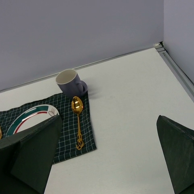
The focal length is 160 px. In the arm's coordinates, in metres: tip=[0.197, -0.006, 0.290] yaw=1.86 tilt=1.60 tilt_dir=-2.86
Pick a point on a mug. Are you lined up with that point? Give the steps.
Mug: at (69, 83)
Where the gripper would land if lowered straight down: (140, 191)
Gap right in the picture ≈ -0.184 m
Gap up in the picture ≈ 0.301 m
Picture right, in the arm's axes = (cos(yaw), sin(yaw)) = (cos(1.86), sin(1.86)) = (-0.285, 0.958)
Picture up, in the arm's axes = (-sin(yaw), cos(yaw)) = (-0.958, -0.285)
Move = gap right × picture right + gap up × picture up = -0.184 × (-0.285, 0.958) + 0.301 × (-0.958, -0.285) = (-0.236, -0.262) m
Target = tip + move = (0.197, -0.006) + (-0.236, -0.262) = (-0.039, -0.268) m
Distance to move = √((-0.236)² + (-0.262)²) = 0.353 m
Lined up (within 0.02 m)? 0.353 ≥ 0.02, so no
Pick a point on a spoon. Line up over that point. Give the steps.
Spoon: at (78, 121)
Where the gripper would land if lowered straight down: (140, 191)
Gap right in the picture ≈ -0.180 m
Gap up in the picture ≈ 0.217 m
Picture right, in the arm's axes = (cos(yaw), sin(yaw)) = (cos(1.86), sin(1.86)) = (-0.285, 0.958)
Picture up, in the arm's axes = (-sin(yaw), cos(yaw)) = (-0.958, -0.285)
Move = gap right × picture right + gap up × picture up = -0.180 × (-0.285, 0.958) + 0.217 × (-0.958, -0.285) = (-0.157, -0.234) m
Target = tip + move = (0.197, -0.006) + (-0.157, -0.234) = (0.040, -0.240) m
Distance to move = √((-0.157)² + (-0.234)²) = 0.282 m
Lined up already (within 0.02 m)? 0.282 ≥ 0.02, so no
